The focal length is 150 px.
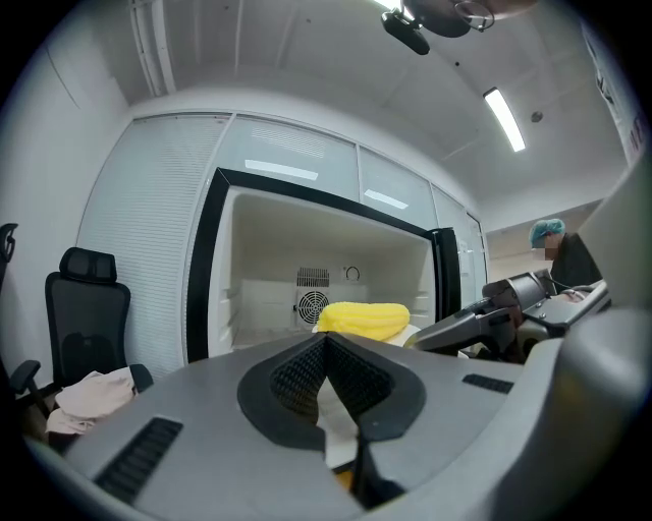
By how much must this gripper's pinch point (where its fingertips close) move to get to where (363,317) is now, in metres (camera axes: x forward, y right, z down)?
(0.059, 0.035, 0.015)

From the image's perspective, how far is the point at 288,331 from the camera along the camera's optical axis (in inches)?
12.53

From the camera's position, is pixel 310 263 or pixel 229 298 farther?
pixel 310 263

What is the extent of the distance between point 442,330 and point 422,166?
2.159 meters

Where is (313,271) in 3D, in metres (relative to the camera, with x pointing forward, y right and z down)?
(0.381, -0.031, 0.031)

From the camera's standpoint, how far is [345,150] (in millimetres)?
1117

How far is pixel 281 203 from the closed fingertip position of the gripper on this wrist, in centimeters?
14.2

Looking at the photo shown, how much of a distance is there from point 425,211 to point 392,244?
146.5 centimetres

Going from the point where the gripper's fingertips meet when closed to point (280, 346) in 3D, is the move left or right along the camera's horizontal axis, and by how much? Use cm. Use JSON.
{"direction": "left", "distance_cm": 3.6}

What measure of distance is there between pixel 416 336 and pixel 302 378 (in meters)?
0.120

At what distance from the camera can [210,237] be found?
12.4 cm

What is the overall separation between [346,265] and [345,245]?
0.355ft

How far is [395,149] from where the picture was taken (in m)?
1.394

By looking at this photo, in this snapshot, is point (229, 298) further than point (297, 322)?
No

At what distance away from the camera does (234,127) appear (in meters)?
0.813

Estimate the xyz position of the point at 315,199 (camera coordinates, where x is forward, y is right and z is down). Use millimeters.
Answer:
(180, -13, -72)

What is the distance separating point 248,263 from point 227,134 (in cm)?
112.7

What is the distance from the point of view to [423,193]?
1430 mm

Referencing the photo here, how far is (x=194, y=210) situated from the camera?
2.293ft

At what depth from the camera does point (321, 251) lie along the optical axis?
1.255 ft

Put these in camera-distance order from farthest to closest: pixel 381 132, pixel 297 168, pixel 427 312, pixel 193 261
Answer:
pixel 381 132 > pixel 297 168 > pixel 427 312 > pixel 193 261

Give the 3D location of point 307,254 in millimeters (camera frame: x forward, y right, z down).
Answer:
(376, -46, -10)

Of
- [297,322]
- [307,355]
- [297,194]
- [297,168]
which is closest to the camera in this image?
[307,355]

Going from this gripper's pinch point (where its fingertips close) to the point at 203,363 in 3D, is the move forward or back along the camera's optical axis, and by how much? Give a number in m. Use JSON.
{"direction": "back", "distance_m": 0.055}

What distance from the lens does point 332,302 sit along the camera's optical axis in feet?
1.277

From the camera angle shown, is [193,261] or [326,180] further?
[326,180]

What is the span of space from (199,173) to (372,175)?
1.270m
